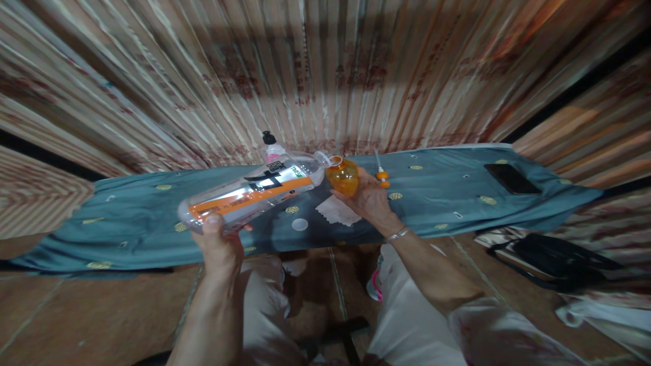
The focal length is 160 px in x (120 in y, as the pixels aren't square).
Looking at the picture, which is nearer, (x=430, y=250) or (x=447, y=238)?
(x=430, y=250)

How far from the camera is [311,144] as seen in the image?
1089 millimetres

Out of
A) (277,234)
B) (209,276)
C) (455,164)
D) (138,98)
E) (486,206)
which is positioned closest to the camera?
(209,276)

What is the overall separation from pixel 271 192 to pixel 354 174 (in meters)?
0.169

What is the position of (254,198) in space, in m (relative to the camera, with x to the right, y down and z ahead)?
(-0.089, 0.020, 0.219)

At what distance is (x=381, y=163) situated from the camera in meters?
0.584

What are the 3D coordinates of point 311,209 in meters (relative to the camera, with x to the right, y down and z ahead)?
(-0.024, 0.083, 0.458)

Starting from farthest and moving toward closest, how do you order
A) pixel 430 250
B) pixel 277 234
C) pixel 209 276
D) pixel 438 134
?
pixel 438 134 → pixel 277 234 → pixel 430 250 → pixel 209 276

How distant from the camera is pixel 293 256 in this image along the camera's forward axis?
766mm

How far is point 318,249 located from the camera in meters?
0.778

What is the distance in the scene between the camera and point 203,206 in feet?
0.670

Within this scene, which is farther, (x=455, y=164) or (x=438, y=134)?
(x=438, y=134)

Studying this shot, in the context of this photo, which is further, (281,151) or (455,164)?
(455,164)

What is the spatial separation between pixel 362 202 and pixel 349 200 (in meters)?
0.031

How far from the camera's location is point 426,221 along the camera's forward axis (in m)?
0.423

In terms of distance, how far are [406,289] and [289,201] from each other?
368 mm

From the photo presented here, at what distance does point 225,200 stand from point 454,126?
1.302m

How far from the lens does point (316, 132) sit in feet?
3.330

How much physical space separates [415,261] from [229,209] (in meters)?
0.310

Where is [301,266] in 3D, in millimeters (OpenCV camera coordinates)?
(-84, 475, 733)

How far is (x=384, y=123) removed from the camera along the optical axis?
915mm

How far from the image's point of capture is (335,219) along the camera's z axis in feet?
1.408

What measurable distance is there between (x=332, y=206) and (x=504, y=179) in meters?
1.038
